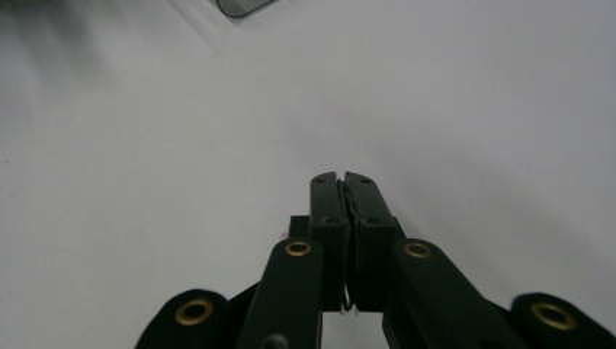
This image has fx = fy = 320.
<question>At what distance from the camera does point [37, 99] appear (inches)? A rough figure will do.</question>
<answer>9</answer>
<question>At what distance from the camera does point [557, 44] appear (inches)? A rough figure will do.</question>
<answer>7</answer>
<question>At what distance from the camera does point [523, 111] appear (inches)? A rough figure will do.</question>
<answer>6</answer>
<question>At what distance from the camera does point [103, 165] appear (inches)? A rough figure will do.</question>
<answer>7</answer>
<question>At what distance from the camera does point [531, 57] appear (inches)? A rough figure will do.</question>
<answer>7</answer>
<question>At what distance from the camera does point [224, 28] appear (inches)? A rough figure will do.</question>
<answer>9</answer>
